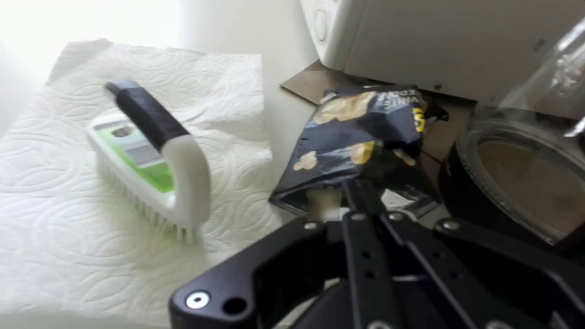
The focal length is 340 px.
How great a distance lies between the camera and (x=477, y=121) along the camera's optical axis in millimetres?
306

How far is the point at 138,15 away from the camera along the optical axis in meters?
0.400

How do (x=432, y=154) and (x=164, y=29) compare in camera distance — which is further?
(x=164, y=29)

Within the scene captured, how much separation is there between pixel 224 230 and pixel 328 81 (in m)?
0.249

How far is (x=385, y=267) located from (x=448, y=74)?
374 mm

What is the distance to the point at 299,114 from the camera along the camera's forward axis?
0.338 metres

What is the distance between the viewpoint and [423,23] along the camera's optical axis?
0.355 m

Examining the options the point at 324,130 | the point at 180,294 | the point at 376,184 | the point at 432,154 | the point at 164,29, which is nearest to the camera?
the point at 180,294

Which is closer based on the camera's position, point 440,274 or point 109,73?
point 440,274

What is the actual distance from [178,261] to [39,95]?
0.611 ft

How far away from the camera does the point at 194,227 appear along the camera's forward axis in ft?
0.612

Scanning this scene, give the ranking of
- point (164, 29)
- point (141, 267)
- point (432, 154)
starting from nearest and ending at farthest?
1. point (141, 267)
2. point (432, 154)
3. point (164, 29)

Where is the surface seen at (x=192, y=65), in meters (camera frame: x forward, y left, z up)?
(0.333, 0.102, 0.100)

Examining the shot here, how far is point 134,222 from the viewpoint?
0.198 metres

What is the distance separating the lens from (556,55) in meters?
0.228

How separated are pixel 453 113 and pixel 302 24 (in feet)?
0.844

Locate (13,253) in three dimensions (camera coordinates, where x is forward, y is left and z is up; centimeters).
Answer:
(16.0, 13.4, -4.2)

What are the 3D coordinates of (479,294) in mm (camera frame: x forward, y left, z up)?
(79, -43, -30)

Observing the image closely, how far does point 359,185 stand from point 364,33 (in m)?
0.261

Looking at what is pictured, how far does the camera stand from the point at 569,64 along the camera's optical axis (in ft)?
0.736

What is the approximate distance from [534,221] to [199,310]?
0.246 m

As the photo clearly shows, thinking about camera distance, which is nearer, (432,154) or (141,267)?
(141,267)

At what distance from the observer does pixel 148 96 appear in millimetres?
189
